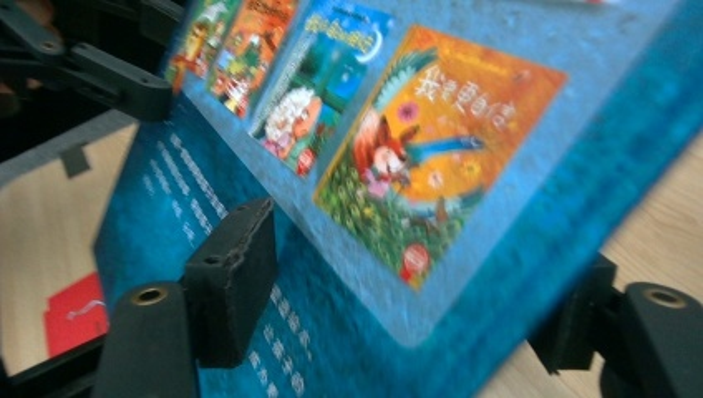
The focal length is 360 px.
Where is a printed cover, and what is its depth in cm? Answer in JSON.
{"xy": [458, 103], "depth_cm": 9.3}
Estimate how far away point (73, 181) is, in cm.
32.7
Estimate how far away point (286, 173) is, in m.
0.124
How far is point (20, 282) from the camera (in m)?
0.265
